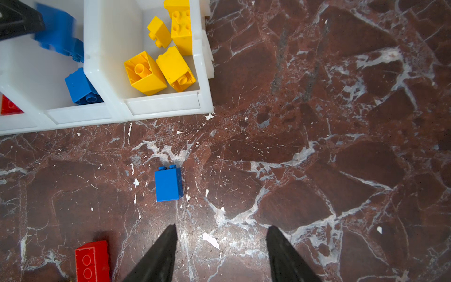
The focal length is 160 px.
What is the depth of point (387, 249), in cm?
18.3
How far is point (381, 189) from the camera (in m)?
0.189
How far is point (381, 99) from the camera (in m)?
0.196
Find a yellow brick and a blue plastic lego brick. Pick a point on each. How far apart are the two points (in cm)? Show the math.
Yellow brick: pixel (144, 73), depth ≈ 20.2 cm
Blue plastic lego brick: pixel (168, 177), depth ≈ 21.3 cm
Difference across the image ≈ 12.8 cm
Depth difference = 21.3 - 20.2 = 1.1 cm
Total distance = √(difference across the image² + depth difference²) = √(12.8² + 1.1²) = 12.8 cm
